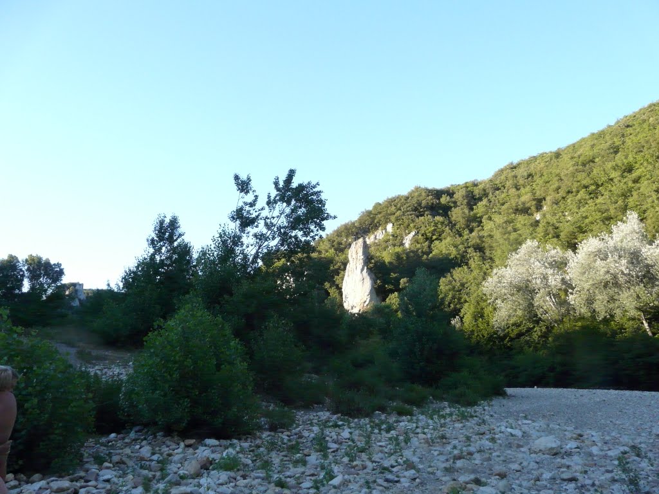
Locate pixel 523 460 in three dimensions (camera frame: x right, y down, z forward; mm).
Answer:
(3146, 3459, 8172)

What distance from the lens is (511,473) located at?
742 cm

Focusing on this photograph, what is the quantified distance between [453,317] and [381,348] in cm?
2426

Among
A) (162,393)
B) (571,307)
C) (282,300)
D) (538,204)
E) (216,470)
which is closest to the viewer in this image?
(216,470)

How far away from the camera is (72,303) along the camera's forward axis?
1047 inches

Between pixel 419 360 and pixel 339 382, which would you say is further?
pixel 419 360

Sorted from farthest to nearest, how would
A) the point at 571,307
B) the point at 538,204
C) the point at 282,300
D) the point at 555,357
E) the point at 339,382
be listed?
the point at 538,204 > the point at 571,307 > the point at 555,357 > the point at 282,300 > the point at 339,382

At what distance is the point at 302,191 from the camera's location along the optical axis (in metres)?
25.2

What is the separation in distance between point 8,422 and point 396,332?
20.9 m

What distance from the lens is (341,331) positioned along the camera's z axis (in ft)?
89.7

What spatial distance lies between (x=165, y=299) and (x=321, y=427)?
16109mm

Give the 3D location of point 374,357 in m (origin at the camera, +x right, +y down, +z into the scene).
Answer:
(2.09, 5.09, 23.25)

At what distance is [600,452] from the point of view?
8.34 meters

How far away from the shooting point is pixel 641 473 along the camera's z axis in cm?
694

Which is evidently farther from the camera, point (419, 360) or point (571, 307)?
point (571, 307)

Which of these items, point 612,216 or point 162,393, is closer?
point 162,393

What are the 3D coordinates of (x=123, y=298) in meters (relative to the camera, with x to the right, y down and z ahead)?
(-10.84, 2.70, 26.56)

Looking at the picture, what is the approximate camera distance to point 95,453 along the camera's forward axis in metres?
8.32

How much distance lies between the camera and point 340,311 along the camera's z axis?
3073 centimetres

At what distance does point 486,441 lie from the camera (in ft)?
32.4

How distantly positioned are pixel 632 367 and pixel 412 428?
14745 mm

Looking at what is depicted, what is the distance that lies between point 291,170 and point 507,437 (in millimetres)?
17937

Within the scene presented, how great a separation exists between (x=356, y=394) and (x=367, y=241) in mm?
61474
